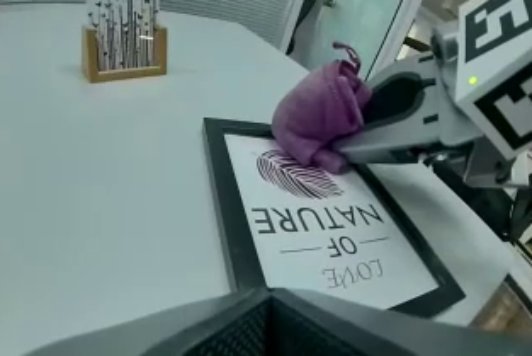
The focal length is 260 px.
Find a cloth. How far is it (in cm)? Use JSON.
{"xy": [318, 113], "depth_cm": 20.7}
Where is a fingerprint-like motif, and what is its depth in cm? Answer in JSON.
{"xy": [301, 171], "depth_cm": 21.5}
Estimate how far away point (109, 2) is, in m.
0.236
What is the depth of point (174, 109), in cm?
25.0
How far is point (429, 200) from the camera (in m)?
0.246
